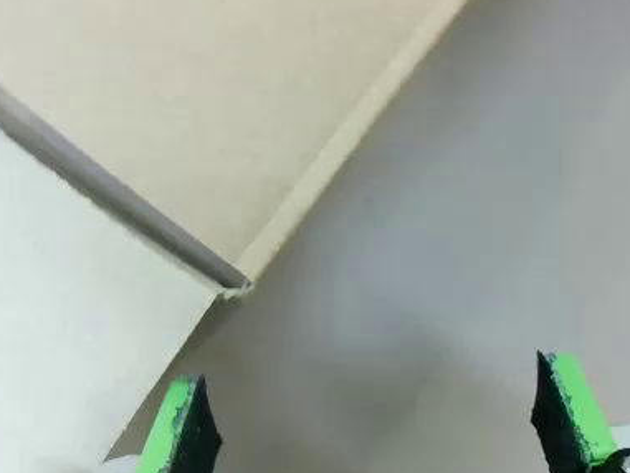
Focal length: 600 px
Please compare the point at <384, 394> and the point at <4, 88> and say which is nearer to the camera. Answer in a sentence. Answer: Between the point at <384, 394> and the point at <4, 88>, the one that comes first in depth is the point at <4, 88>.
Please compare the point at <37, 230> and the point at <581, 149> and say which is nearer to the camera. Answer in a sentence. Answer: Between the point at <37, 230> and the point at <581, 149>, the one that comes first in depth is the point at <37, 230>.
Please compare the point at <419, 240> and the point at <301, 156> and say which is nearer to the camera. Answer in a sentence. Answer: Between the point at <419, 240> and the point at <301, 156>, the one that comes first in depth is the point at <301, 156>.
